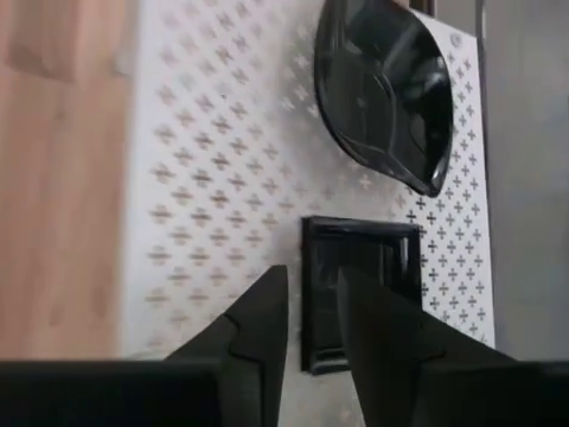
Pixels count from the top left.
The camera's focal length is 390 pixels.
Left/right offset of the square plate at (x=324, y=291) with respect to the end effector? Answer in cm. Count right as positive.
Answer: +1.0
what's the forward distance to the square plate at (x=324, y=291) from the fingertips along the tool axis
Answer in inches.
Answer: 2.1
